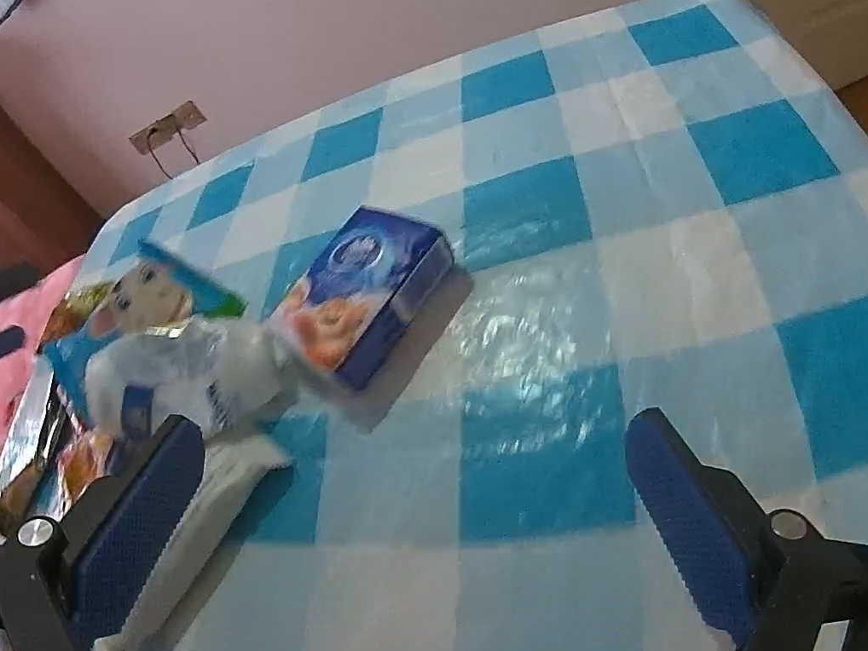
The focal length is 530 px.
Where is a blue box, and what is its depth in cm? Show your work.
Position in the image: (361, 294)
Endpoints: (309, 363), (415, 220)
Apparent size = sqrt((415 - 309)^2 + (363 - 220)^2) = 178 px
Physical size ≈ 7.4 cm
Depth = focal length * physical size / apparent size = 530 * 7.4 / 178 = 22.0 cm
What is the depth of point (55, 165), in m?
1.78
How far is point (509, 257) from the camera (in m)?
0.22
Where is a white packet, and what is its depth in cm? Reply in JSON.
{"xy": [237, 463], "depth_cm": 19.6}
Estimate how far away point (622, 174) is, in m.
0.22
